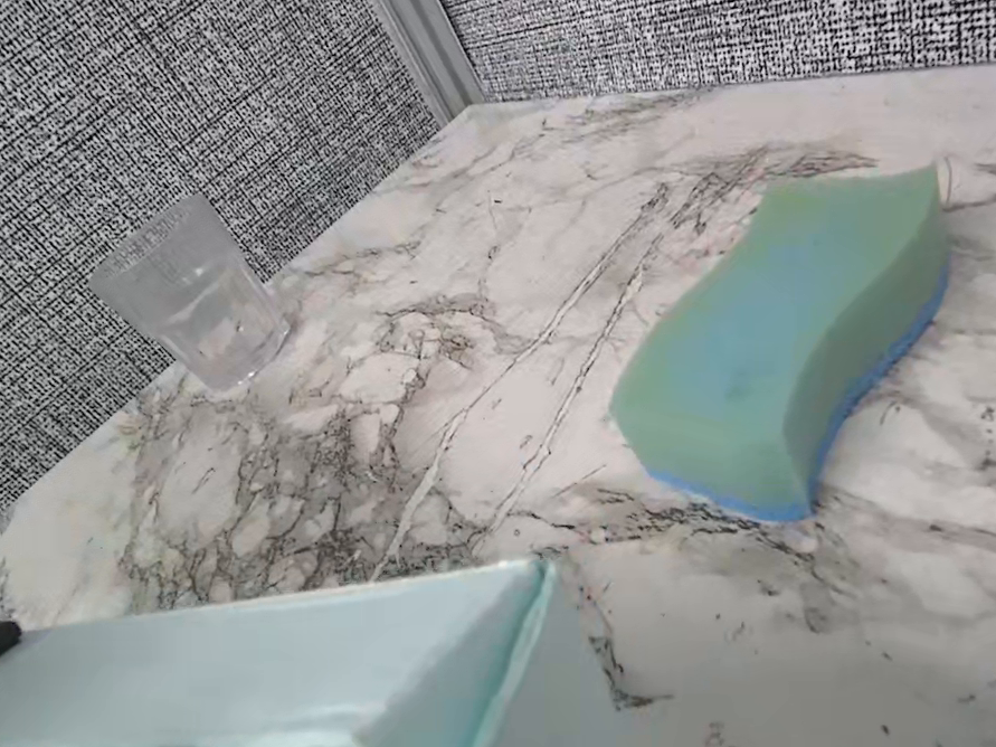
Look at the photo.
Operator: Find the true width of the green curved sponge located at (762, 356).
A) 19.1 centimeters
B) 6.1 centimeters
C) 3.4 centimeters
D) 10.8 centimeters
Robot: B
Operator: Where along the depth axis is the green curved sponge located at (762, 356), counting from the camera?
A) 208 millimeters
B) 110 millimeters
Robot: A
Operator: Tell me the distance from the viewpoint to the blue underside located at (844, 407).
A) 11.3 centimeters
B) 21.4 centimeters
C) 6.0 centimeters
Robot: B
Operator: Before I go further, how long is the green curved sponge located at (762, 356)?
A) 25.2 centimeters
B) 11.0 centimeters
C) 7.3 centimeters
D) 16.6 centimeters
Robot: B
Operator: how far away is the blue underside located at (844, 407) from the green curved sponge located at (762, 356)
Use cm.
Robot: 2.9 centimeters
